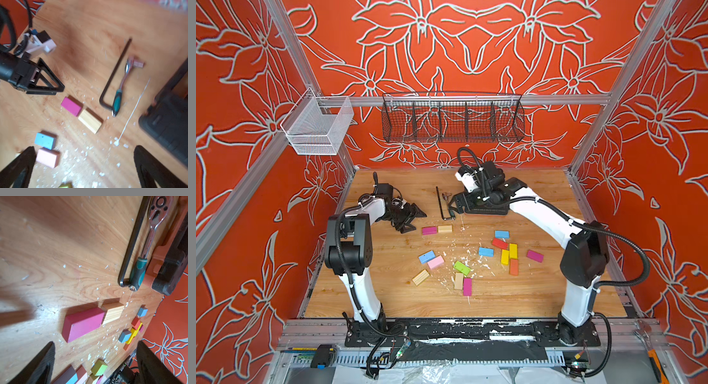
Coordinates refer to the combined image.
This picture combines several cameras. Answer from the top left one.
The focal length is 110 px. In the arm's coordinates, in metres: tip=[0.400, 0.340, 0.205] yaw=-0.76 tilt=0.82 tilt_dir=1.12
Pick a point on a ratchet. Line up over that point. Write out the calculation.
Ratchet: pixel (118, 96)
Spot straight below the gripper: (109, 136)
Offset right in the image ≈ 0.031 m
Offset up in the image ≈ 0.090 m
Image right, in the arm's axes = (cos(yaw), sin(yaw)) = (cos(-0.76), sin(-0.76)) = (0.725, -0.689)
Image up, in the arm's axes = (-sin(yaw), cos(yaw)) = (0.689, 0.725)
Move = offset right × image right + offset up × image up = 0.031 × (0.725, -0.689) + 0.090 × (0.689, 0.725) = (0.084, 0.044) m
Target = tip + move = (0.400, 0.340) + (0.084, 0.044) = (0.484, 0.384) m
Distance to move = √(0.084² + 0.044²) = 0.095 m
Lined up already (within 0.02 m)? 0.095 ≥ 0.02, so no
